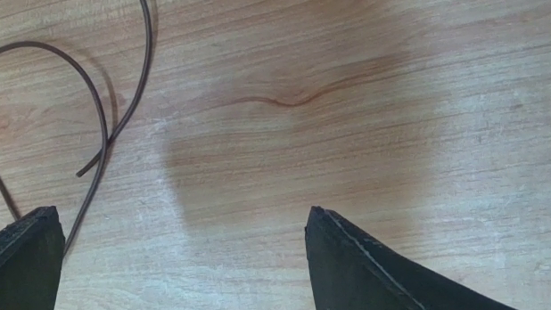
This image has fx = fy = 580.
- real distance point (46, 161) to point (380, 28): 4.7 inches
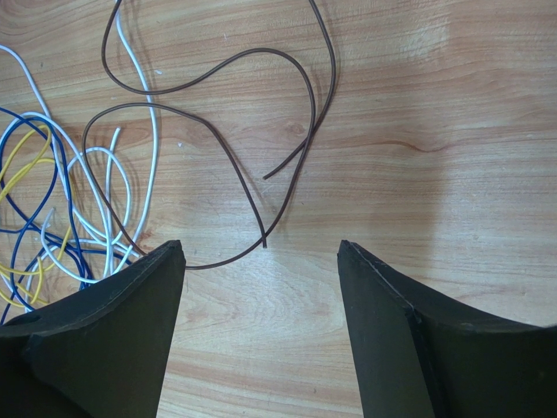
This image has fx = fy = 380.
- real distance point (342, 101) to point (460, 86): 1.9 inches
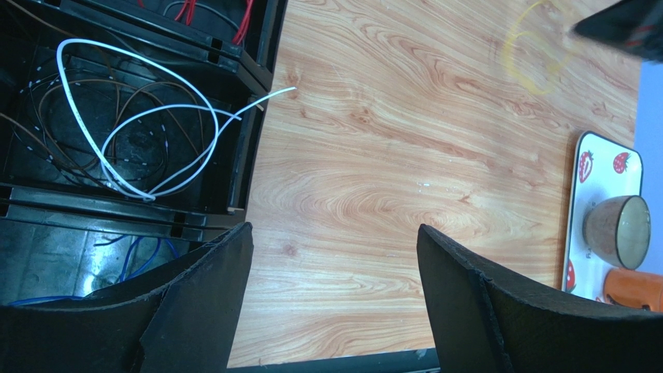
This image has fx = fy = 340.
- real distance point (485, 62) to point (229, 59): 15.6 inches
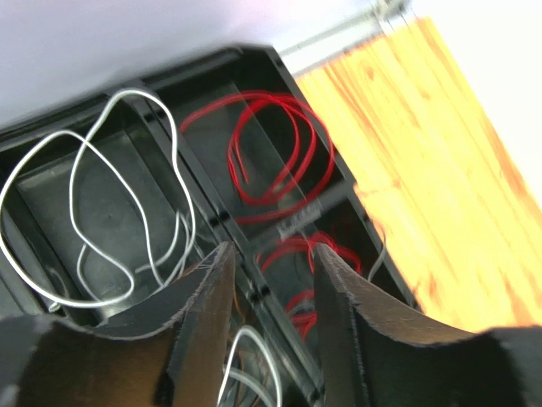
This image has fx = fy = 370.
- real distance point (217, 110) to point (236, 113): 0.8 inches
